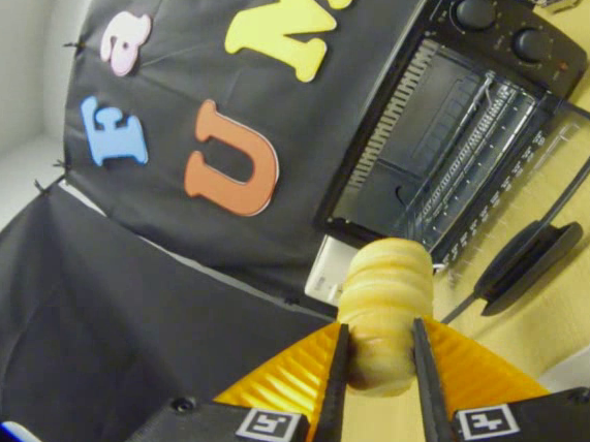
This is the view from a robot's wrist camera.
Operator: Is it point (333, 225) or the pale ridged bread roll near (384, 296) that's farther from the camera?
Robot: Point (333, 225)
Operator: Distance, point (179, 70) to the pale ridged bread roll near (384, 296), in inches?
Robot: 37.7 in
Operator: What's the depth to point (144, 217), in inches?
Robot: 43.2 in
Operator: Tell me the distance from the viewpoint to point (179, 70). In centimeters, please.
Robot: 85.0 cm
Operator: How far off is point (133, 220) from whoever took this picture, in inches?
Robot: 44.2 in
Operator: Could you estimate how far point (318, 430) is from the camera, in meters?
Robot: 0.072 m
